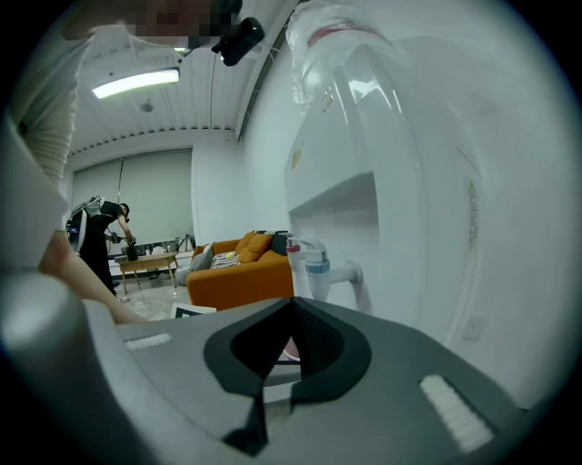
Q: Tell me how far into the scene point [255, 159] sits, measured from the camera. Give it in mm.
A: Close to 1839 mm.
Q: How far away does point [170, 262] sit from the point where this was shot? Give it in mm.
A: Somewhere near 1571 mm.
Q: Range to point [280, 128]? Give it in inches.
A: Maybe 42.5 in.
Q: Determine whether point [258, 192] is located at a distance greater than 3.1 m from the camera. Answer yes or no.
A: No
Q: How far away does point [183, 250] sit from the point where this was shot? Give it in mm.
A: Its depth is about 2230 mm.
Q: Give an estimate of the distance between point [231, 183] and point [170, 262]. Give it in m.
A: Best guess: 1.802 m.
